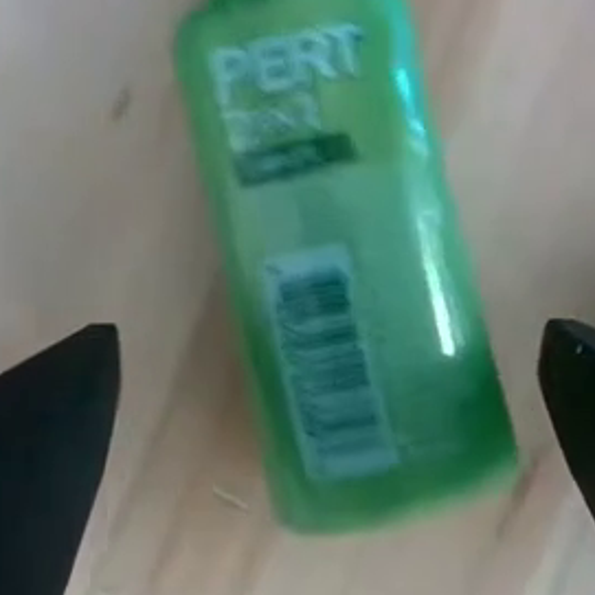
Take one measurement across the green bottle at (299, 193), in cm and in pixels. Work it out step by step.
Actual size ≈ 3.3 cm
Opposite edges: (214, 214), (440, 159)
Apparent size = √((440 − 214)² + (214 − 159)²) = 233 px
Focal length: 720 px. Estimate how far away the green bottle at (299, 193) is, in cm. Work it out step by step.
Depth = focal length × actual size / apparent size = 720 × 3.3 / 233 = 10.2 cm
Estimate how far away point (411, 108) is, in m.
0.10
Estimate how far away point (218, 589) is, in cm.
11.8
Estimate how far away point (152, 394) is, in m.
0.12
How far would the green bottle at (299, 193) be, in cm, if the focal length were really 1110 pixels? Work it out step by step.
Depth = focal length × actual size / apparent size = 1110 × 3.3 / 233 = 15.7 cm
